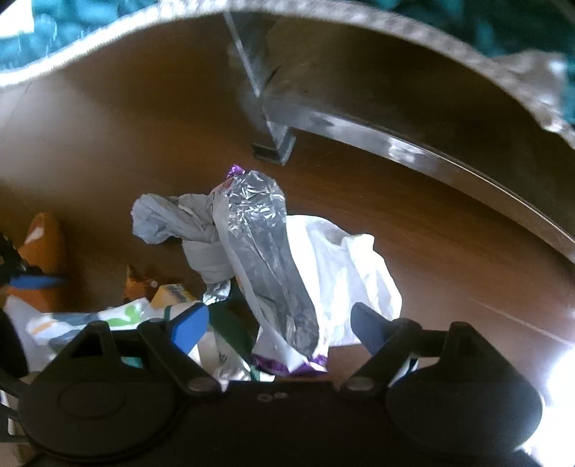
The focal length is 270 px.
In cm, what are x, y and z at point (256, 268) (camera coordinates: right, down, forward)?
(-1.8, 1.6, 17.4)

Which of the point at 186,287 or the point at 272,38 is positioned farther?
the point at 186,287

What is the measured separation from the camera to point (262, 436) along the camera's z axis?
0.134 feet

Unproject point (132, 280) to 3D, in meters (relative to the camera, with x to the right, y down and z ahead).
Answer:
(-0.159, 0.038, 0.248)

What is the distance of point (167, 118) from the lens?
31.8 centimetres

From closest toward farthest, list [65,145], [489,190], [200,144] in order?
[489,190]
[200,144]
[65,145]

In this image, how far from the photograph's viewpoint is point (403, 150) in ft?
0.546

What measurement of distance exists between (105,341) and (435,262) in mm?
275

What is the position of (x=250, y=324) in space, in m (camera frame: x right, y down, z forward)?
(-0.033, 0.080, 0.257)

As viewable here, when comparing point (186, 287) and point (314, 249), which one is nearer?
point (314, 249)

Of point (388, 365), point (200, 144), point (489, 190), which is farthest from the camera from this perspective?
point (200, 144)

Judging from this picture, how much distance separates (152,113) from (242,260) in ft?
0.988

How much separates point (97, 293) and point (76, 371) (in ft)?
1.042

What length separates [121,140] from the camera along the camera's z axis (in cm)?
32.7

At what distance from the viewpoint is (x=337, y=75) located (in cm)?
17.1

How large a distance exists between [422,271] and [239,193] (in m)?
0.191

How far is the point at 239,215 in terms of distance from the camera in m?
0.191

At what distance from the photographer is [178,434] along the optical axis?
1.52 inches

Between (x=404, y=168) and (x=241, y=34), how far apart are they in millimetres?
216

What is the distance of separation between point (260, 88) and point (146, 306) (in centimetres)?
17.1

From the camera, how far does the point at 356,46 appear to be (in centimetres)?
17.6

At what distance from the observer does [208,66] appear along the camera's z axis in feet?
1.064

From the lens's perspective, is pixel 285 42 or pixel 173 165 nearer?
pixel 285 42
